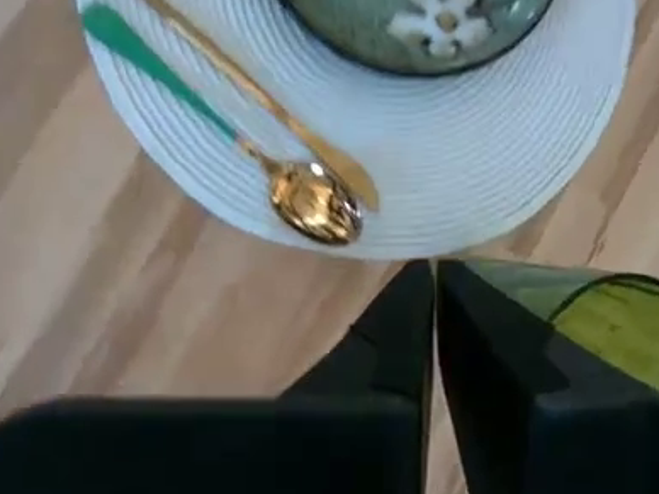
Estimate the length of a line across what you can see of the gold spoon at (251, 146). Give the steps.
Actual size ≈ 20.3 cm
Edges: (94, 3), (354, 239)
Size in the image = √((354 - 94)² + (239 - 3)²) = 351 px
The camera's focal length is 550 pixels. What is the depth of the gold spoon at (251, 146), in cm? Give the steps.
Depth = focal length × actual size / size in the image = 550 × 20.3 / 351 = 31.8 cm
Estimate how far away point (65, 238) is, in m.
0.319
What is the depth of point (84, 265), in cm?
32.1
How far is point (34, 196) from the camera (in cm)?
31.4
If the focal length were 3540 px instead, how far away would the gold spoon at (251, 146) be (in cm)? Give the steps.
Depth = focal length × actual size / size in the image = 3540 × 20.3 / 351 = 204.7 cm
